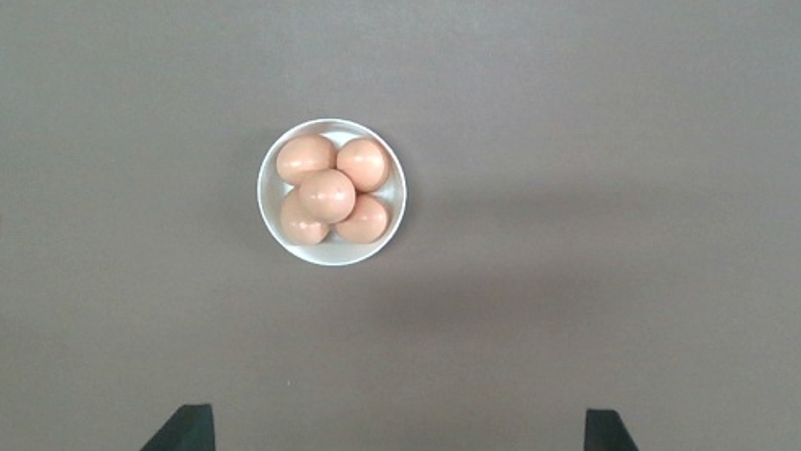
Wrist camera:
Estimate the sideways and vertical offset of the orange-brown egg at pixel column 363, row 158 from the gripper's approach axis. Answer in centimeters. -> In the gripper's frame, pointing the fingers straight at the orange-brown egg at pixel column 363, row 158 calls for a shift of 5.2 centimeters to the left and 4.9 centimeters up.
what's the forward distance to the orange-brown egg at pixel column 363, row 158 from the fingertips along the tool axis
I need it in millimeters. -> Roughly 340 millimeters.
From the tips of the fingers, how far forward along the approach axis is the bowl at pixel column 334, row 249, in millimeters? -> It's 359 millimeters.
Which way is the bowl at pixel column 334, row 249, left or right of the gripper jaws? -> For the bowl at pixel column 334, row 249, it's left.
